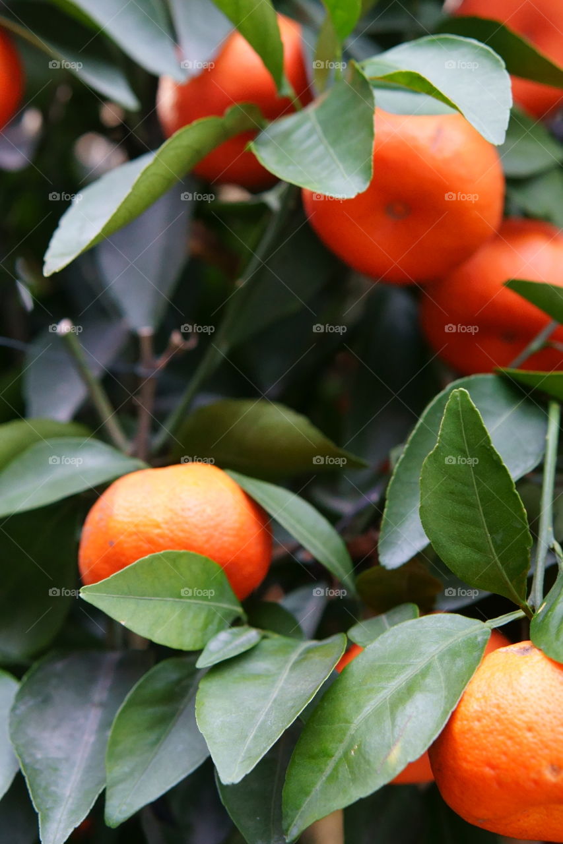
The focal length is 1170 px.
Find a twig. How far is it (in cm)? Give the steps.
Pixel: (546, 504)
Edges: (536, 610), (554, 401)
Size in the image = √((554 - 536)² + (610 - 401)²) = 210 px
Real size ≈ 5.3 cm
Depth = focal length · real size / size in the image = 1170 · 5.3 / 210 = 29.5 cm
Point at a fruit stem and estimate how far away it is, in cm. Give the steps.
Pixel: (229, 316)
Edges: (156, 452), (295, 186)
Size in the image = √((295 - 156)² + (452 - 186)²) = 300 px
Real size ≈ 9.3 cm
Depth = focal length · real size / size in the image = 1170 · 9.3 / 300 = 36.3 cm
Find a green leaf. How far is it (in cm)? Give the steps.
Pixel: (364, 718)
Edges: (285, 828), (469, 618)
Size in the image = √((469 - 285)² + (828 - 618)²) = 279 px
Real size ≈ 6.2 cm
Depth = focal length · real size / size in the image = 1170 · 6.2 / 279 = 26.0 cm
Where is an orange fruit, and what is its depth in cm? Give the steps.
Pixel: (416, 200)
Edges: (338, 256), (490, 144)
Size in the image = √((490 - 338)² + (256 - 144)²) = 189 px
Real size ≈ 5.4 cm
Depth = focal length · real size / size in the image = 1170 · 5.4 / 189 = 33.4 cm
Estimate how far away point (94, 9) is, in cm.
35.5
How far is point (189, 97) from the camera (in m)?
0.373
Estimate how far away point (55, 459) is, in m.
0.336
